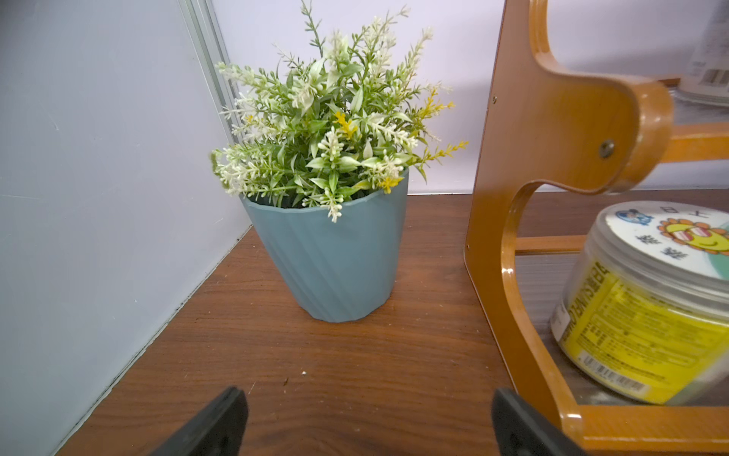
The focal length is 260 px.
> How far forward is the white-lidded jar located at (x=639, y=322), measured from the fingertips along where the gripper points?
1.7 in.
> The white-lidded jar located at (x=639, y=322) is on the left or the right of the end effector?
I'm going with right.
